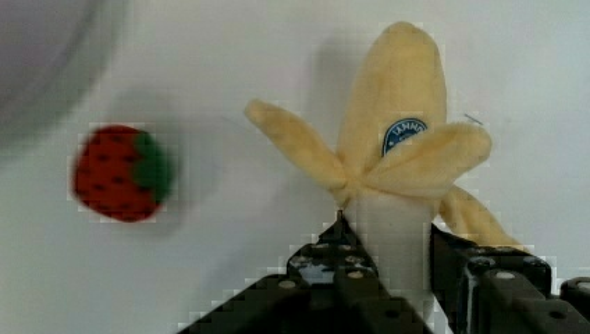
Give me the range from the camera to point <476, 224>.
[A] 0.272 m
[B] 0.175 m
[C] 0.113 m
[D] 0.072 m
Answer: B
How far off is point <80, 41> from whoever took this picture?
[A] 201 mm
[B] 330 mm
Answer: A
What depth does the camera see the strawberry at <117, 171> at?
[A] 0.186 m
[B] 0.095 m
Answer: A
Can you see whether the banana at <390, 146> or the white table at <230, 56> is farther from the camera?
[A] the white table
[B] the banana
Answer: A
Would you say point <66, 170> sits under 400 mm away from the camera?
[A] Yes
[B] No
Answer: A
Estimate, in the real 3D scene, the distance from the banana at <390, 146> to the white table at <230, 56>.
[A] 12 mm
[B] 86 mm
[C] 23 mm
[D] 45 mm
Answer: B
